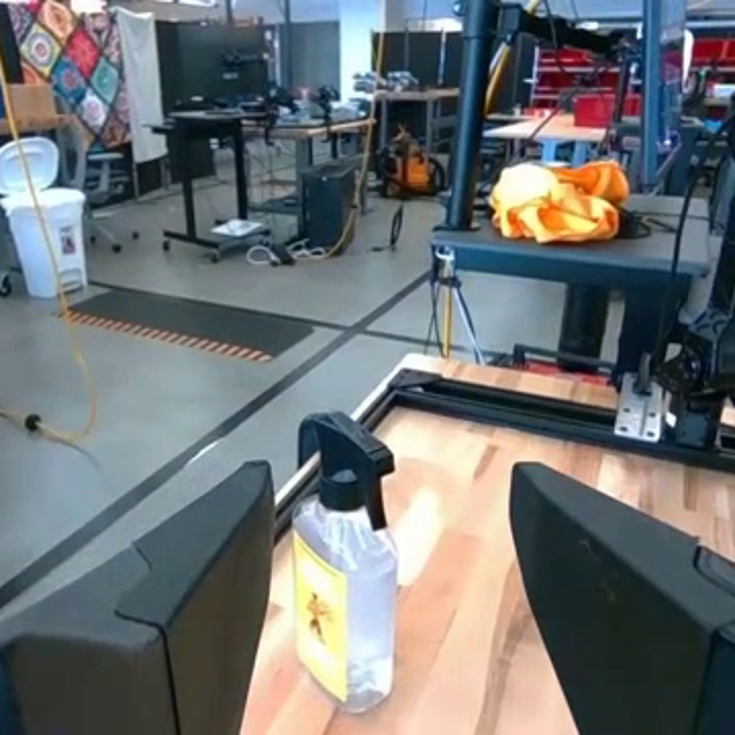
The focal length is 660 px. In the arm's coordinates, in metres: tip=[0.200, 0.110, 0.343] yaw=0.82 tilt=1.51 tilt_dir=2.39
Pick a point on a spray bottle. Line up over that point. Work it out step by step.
Spray bottle: pixel (344, 552)
Spot straight below the gripper: below the picture
Gap right in the picture ≈ -0.010 m
Gap up in the picture ≈ 0.254 m
Picture right, in the arm's axes = (cos(yaw), sin(yaw)) = (cos(0.82), sin(0.82)) = (0.682, 0.731)
Picture up, in the arm's axes = (-sin(yaw), cos(yaw)) = (-0.731, 0.682)
Move = gap right × picture right + gap up × picture up = -0.010 × (0.682, 0.731) + 0.254 × (-0.731, 0.682) = (-0.192, 0.166) m
New position = tip + move = (0.200, 0.110) + (-0.192, 0.166) = (0.008, 0.276) m
Distance to move = √((-0.192)² + 0.166²) = 0.254 m
Lined up to begin with (within 0.02 m)? 0.254 ≥ 0.02, so no
